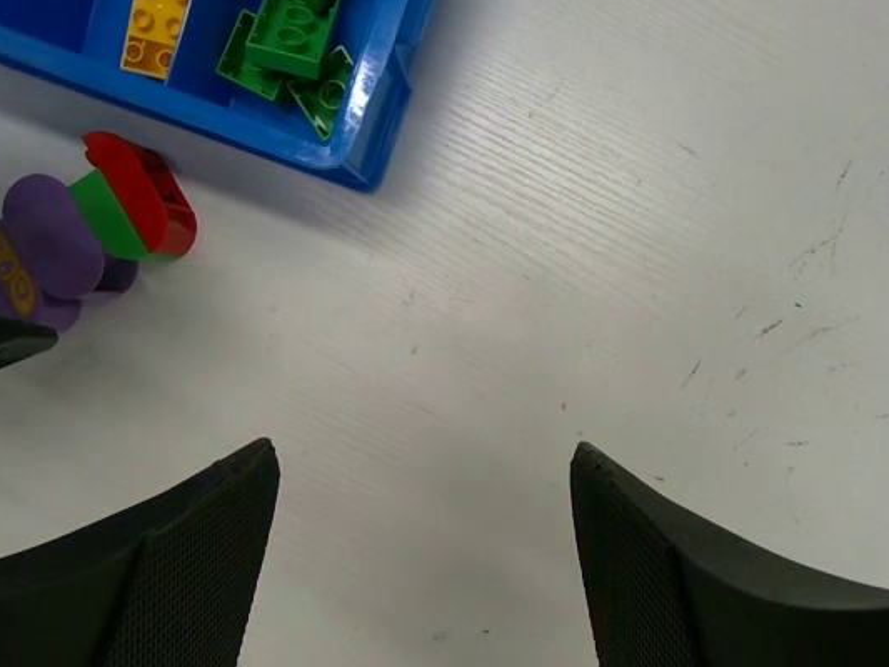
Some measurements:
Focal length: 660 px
Q: How far in the gripper's pointing direction does the purple oval lego at (57,247) lie beyond the fingertips?
A: 16.8 centimetres
Q: Please find the distance between the green brick at (291,35) and the gripper's fingertips.
A: 23.4 centimetres
Q: Tell me which way, left or right, the TCP should go for the purple oval lego at (57,247).
A: left
